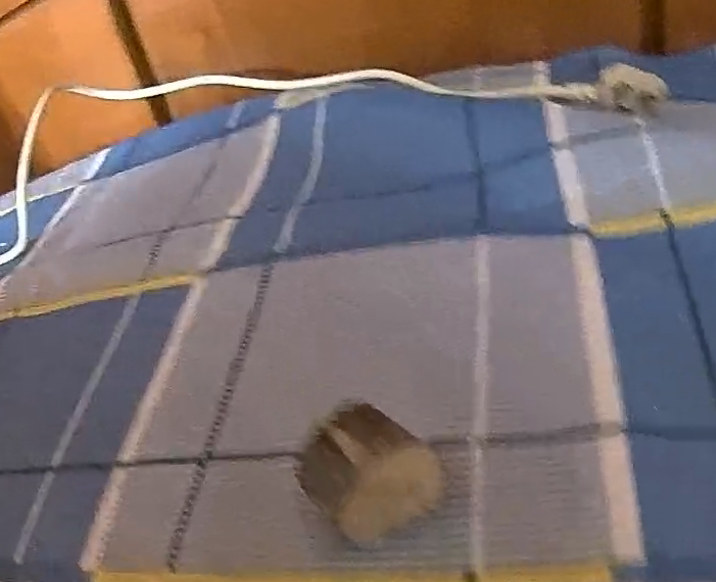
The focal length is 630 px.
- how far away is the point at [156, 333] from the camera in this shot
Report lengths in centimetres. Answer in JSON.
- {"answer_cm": 27.8}
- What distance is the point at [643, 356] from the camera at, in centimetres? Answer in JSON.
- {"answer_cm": 18.9}
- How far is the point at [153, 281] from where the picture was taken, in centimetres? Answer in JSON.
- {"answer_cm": 31.3}
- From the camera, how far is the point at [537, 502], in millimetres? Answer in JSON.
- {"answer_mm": 159}
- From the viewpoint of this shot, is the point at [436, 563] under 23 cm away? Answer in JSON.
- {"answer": true}
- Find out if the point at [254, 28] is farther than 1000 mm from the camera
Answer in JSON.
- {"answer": false}
